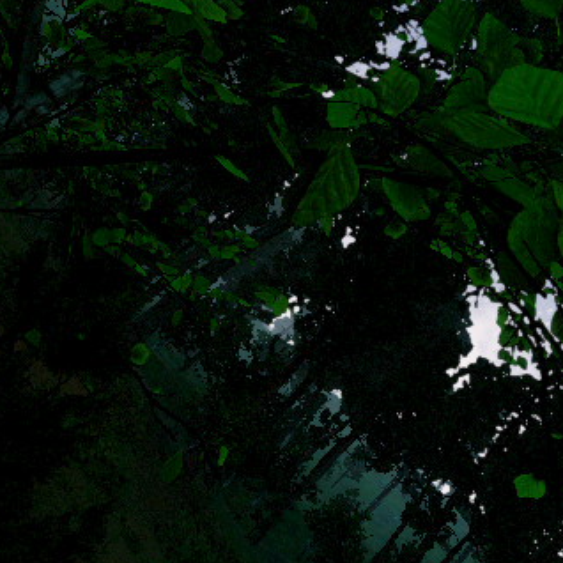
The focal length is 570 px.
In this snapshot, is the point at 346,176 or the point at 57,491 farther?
the point at 57,491

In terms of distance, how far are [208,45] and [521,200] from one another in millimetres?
3750

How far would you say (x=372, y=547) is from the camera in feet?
274

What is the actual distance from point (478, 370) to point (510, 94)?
173ft

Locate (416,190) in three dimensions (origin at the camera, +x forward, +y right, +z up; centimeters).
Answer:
(364, 90, 62)

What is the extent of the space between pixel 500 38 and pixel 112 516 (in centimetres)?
2422

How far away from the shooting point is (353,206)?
43977 millimetres

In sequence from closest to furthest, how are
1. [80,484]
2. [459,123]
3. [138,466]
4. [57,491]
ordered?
1. [459,123]
2. [57,491]
3. [80,484]
4. [138,466]

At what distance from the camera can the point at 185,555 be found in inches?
1106

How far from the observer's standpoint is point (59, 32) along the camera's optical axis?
5.55 m

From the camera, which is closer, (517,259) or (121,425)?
(517,259)

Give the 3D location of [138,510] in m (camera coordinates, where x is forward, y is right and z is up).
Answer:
(26.83, -6.04, -9.61)

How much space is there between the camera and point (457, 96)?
10.2 ft

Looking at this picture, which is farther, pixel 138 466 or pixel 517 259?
pixel 138 466

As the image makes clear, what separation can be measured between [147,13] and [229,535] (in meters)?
36.1

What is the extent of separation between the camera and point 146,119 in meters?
63.4

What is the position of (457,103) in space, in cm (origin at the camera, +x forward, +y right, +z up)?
(304, 100, 102)

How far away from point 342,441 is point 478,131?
5090 cm

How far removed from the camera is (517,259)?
209 cm

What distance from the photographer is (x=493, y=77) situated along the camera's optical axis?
2.91 m

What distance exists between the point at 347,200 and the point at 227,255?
714 centimetres

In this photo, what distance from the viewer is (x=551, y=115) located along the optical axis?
4.81 ft

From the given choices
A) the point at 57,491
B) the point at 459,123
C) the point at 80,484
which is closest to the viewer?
the point at 459,123
